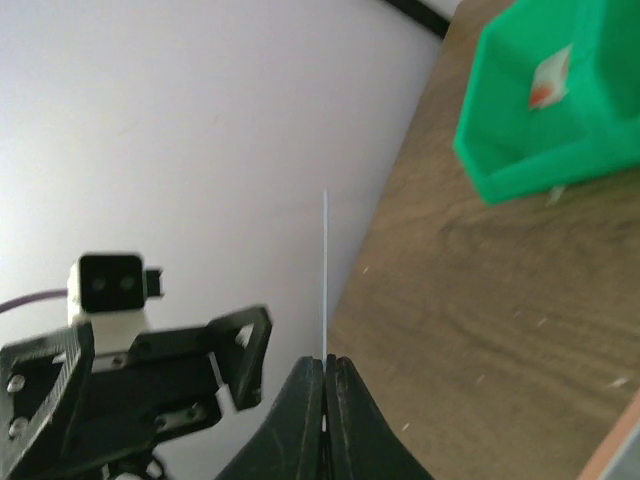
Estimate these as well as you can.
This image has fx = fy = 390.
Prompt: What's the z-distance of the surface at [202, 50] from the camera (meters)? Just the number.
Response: 0.629

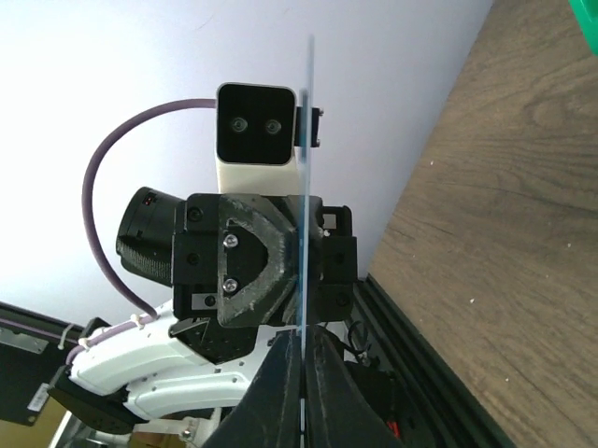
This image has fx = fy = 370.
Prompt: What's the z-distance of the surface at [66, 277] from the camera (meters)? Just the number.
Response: 0.670

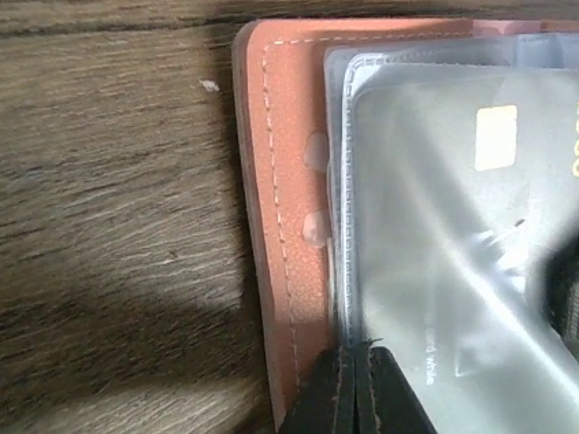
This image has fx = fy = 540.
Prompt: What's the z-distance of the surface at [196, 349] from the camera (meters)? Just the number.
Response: 0.084

